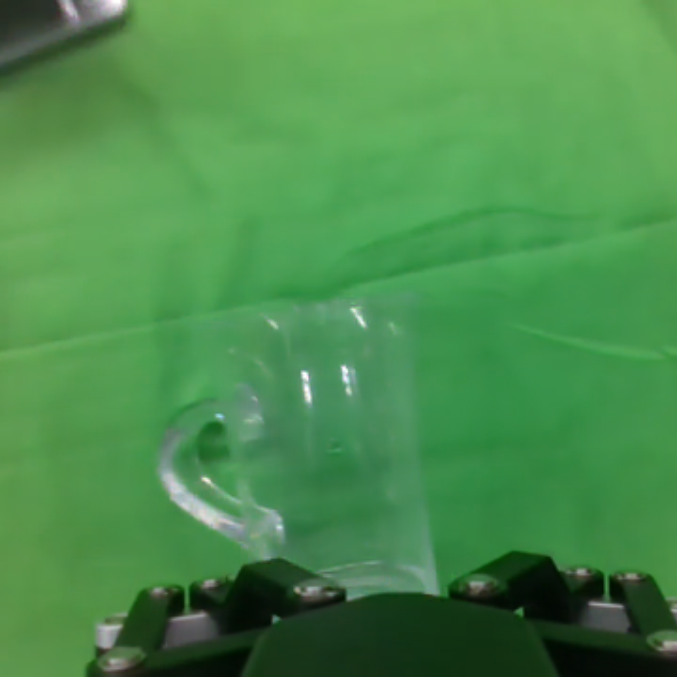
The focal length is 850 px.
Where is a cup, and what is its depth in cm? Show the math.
Pixel: (290, 471)
Edges: (158, 469), (414, 443)
Apparent size = sqrt((414 - 158)**2 + (469 - 443)**2) = 257 px
Real size ~ 11.3 cm
Depth = focal length * real size / apparent size = 850 * 11.3 / 257 = 37.4 cm
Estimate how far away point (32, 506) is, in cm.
37.5
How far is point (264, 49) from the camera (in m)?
0.378
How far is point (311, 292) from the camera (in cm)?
37.4
